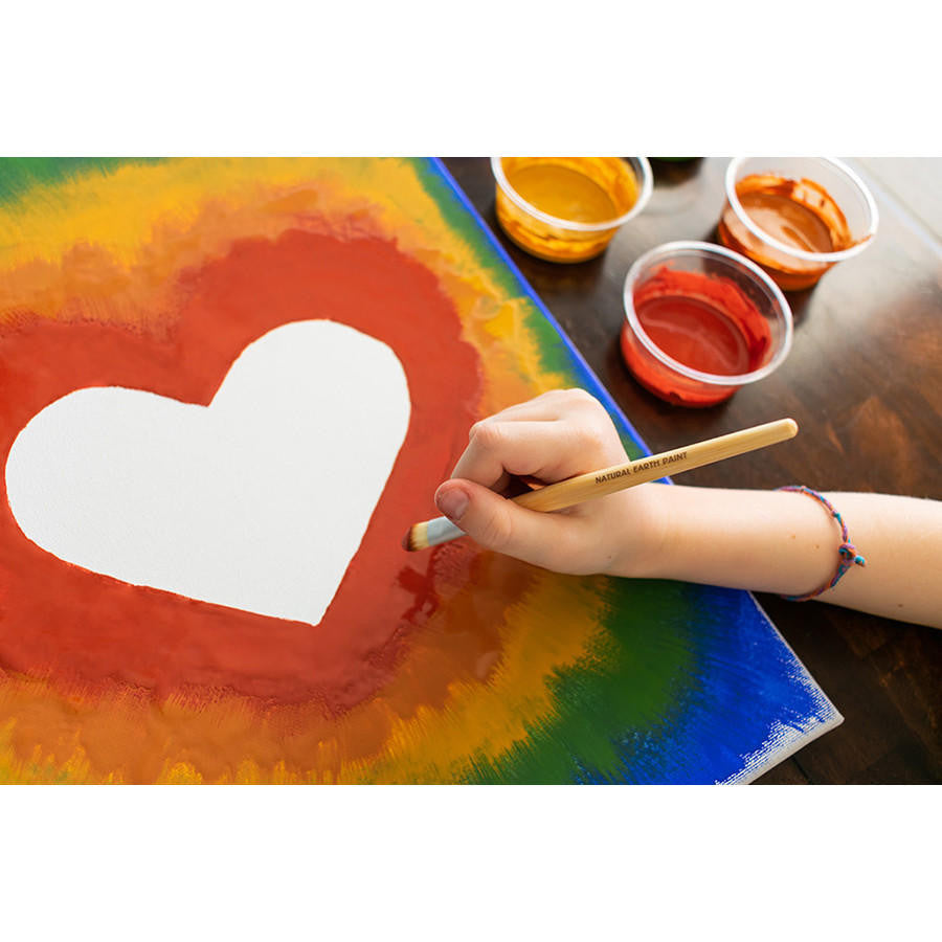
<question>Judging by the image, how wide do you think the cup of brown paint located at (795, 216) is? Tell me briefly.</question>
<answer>About 3 in.</answer>
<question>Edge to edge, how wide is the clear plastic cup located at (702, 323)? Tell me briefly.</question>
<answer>About 3 in across.</answer>
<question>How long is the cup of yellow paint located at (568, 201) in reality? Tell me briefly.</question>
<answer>I'd say 3 in.</answer>
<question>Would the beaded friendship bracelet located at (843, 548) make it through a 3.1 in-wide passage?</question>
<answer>Yes</answer>
